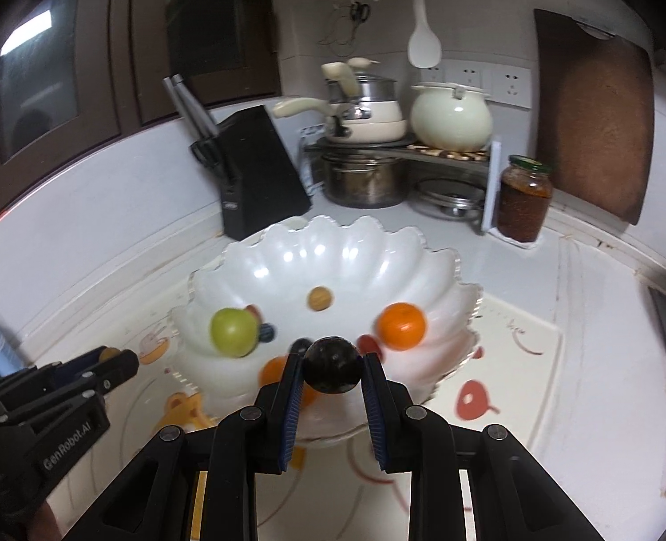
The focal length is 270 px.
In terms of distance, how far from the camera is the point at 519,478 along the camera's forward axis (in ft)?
0.138

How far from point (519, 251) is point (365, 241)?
288 millimetres

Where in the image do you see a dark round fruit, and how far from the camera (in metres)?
[333, 364], 0.110 metres

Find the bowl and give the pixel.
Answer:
(328,250)

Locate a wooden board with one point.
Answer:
(594, 113)

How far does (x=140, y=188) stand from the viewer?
38.3 centimetres

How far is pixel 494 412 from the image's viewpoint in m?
0.186

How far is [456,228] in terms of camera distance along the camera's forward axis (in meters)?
0.472

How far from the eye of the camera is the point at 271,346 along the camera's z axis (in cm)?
26.8

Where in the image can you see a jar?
(523, 197)

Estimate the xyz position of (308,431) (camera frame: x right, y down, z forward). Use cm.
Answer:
(-1.9, 12.2, 18.3)

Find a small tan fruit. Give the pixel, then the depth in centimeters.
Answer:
(320,298), 29.3 centimeters

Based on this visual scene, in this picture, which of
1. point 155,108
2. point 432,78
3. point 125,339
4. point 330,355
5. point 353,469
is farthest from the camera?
point 432,78

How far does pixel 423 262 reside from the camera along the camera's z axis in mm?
296

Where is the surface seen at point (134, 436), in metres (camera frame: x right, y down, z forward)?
(-0.200, 0.162, 0.182)

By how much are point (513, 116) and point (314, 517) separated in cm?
69.7

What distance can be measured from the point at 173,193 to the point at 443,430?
1.754 feet

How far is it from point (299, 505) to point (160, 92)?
659mm

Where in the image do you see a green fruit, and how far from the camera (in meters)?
[233,331], 0.234 meters

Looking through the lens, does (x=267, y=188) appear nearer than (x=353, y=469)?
No

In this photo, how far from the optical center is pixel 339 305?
0.312 metres

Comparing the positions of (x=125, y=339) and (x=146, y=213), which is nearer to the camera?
(x=125, y=339)

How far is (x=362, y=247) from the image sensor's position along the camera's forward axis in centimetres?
34.3
